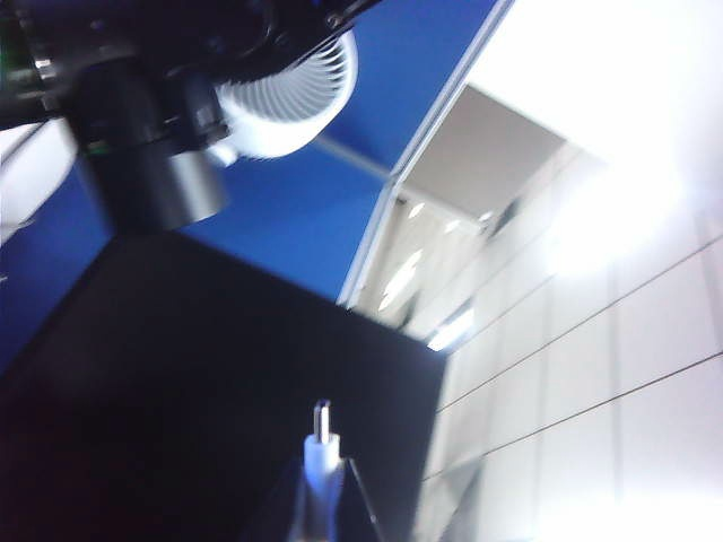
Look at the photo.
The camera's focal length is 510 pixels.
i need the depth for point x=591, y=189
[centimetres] 328 centimetres
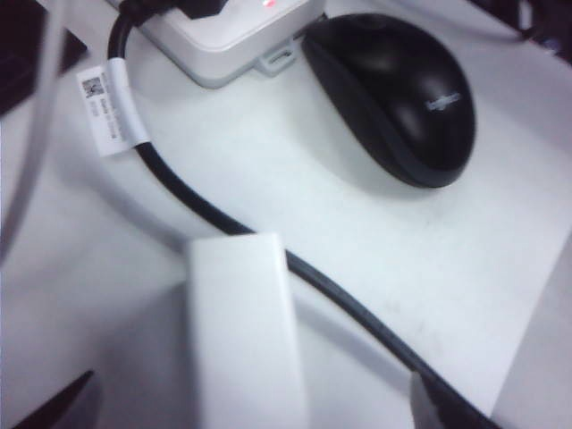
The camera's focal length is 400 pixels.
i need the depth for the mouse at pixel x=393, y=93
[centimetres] 18 centimetres
